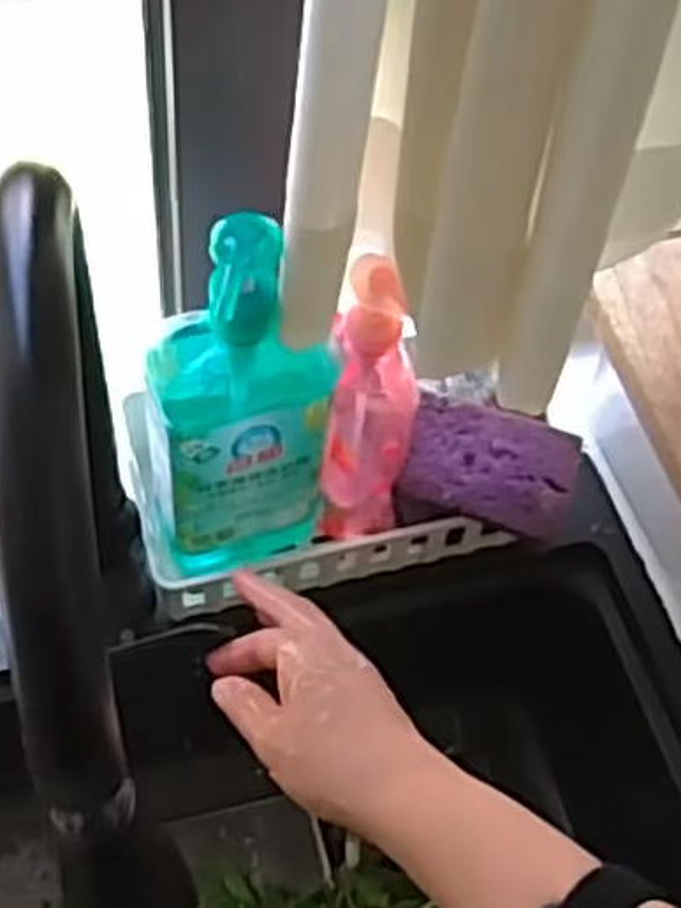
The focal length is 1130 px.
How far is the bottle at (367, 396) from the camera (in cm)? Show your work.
Edge pixels: (383, 255), (359, 538)
Real span ≈ 16.3 cm
Apparent span = √((383 − 359)² + (538 − 255)²) = 284 px
Depth = focal length × real span ÷ apparent span = 1130 × 16.3 ÷ 284 = 64.9 cm
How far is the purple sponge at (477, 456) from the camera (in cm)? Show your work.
Edge pixels: (407, 456), (576, 489)
Real span ≈ 10.2 cm
Apparent span = √((576 − 407)² + (489 − 456)²) = 172 px
Depth = focal length × real span ÷ apparent span = 1130 × 10.2 ÷ 172 = 67.0 cm
